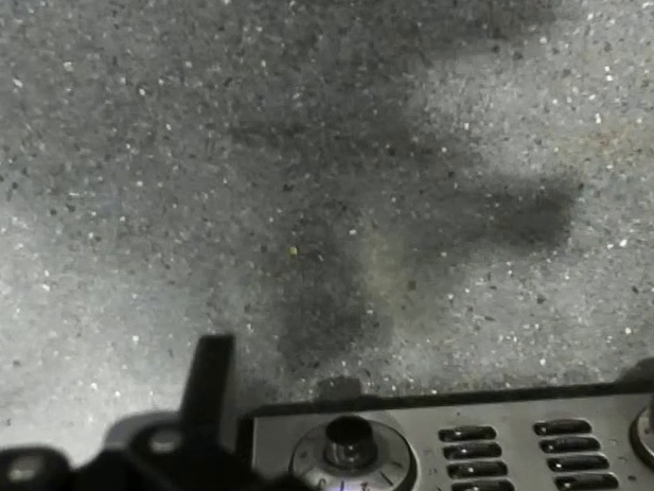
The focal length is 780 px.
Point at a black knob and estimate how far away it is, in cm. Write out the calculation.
Position in the image: (354, 449)
Edge pixels: (351, 416), (351, 470)
Size in the image = 470 − 416 = 54 px
Actual size ≈ 2.2 cm
Depth = focal length × actual size ÷ size in the image = 780 × 2.2 ÷ 54 = 31.8 cm
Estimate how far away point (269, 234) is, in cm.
31.5
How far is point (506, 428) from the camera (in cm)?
33.6
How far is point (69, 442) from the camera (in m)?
0.372
